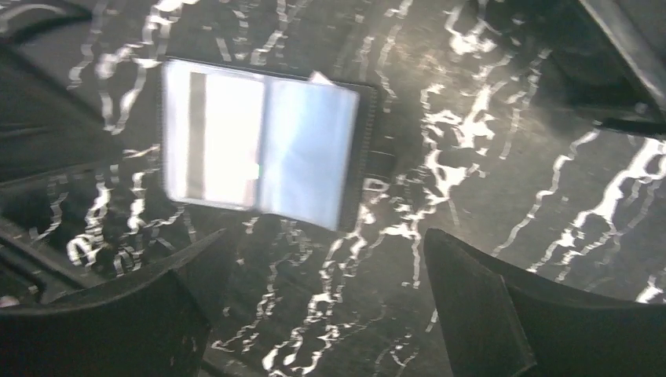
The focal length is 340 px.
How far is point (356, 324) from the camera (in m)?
0.274
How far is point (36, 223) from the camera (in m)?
0.310
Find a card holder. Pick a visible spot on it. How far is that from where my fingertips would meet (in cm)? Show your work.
Where the fingertips would meet: pixel (329, 235), depth ≈ 14.9 cm
Card holder: pixel (341, 199), depth ≈ 23.9 cm
Ahead = object depth - fingertip depth = 23.9 - 14.9 = 9.0 cm
Right of the fingertips ≈ 0.7 cm
Down from the fingertips ≈ -1.4 cm
Straight-line distance = √(ahead² + right² + down²) = √(9.0² + 0.7² + (-1.4)²) = 9.1 cm
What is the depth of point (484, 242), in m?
0.236
